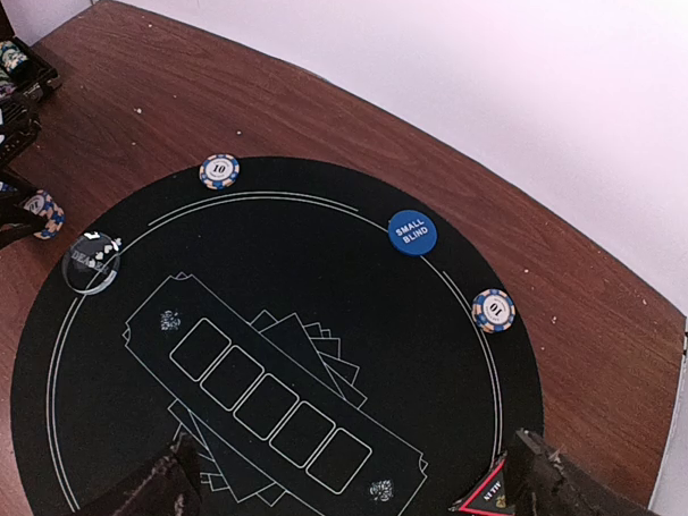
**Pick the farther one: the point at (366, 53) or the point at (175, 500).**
point at (366, 53)

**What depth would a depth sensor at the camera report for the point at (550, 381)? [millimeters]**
319

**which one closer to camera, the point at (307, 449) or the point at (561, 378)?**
point at (307, 449)

